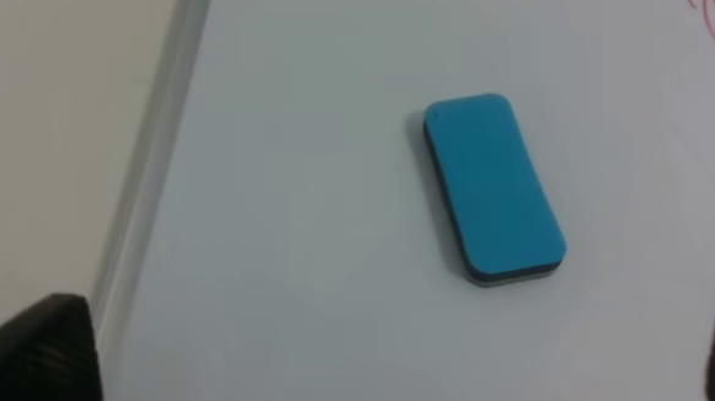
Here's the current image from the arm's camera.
The z-distance from the camera to the eraser at pixel [494, 187] is 39.6 centimeters.
The real-world width of the eraser at pixel [494, 187] is close to 5.1 centimeters.
The physical length of the eraser at pixel [494, 187] comes to roughly 10.8 centimeters.
Seen from the camera, the whiteboard at pixel [319, 63] lies at a depth of 46.0 centimeters.
